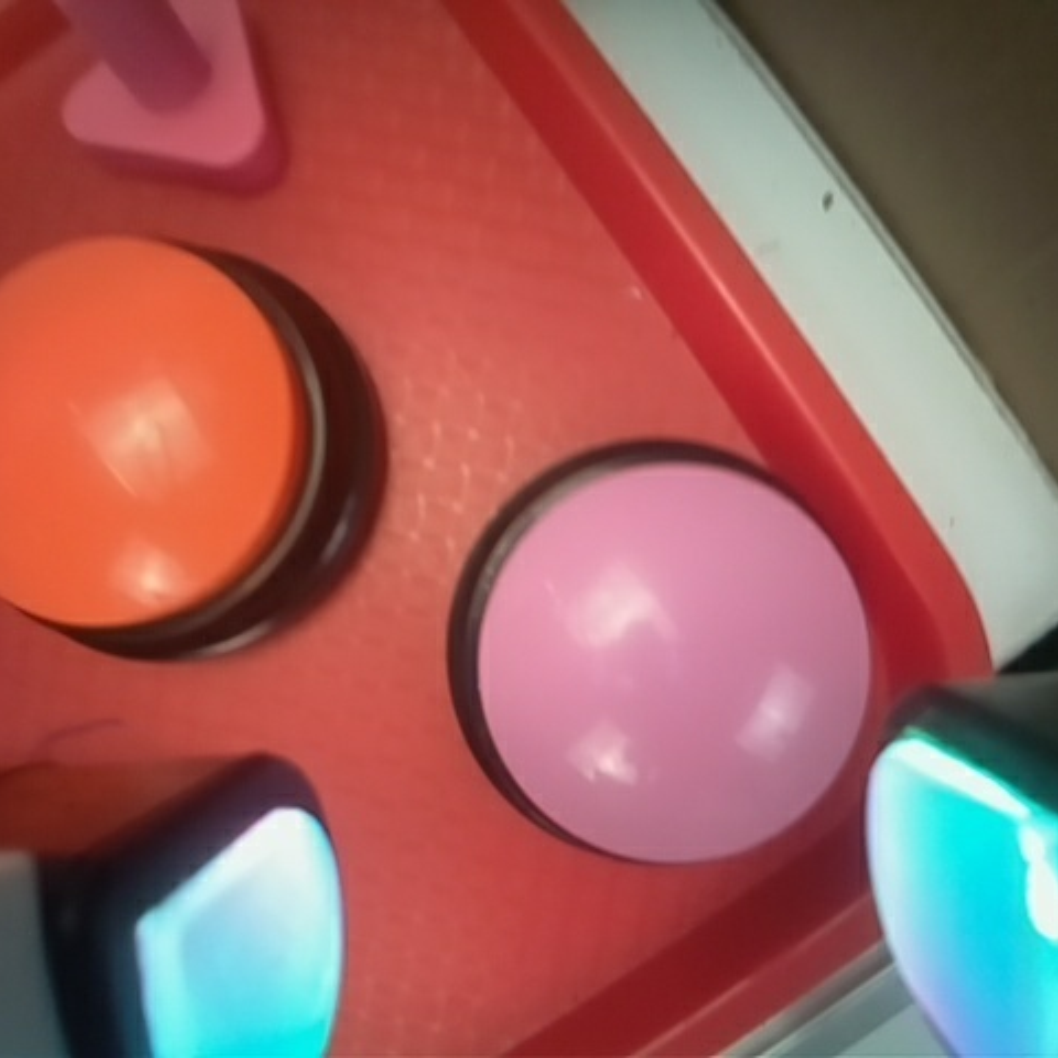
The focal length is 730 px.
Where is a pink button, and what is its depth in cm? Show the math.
Position in the image: (671, 649)
Edge pixels: (452, 652), (869, 652)
Apparent size = 869 - 452 = 417 px
Physical size ≈ 7.6 cm
Distance from the camera = focal length * physical size / apparent size = 730 * 7.6 / 417 = 13.3 cm
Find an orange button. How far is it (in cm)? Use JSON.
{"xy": [120, 430], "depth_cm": 12.2}
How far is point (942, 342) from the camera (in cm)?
17.7
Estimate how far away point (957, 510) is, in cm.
17.5
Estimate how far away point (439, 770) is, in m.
0.16
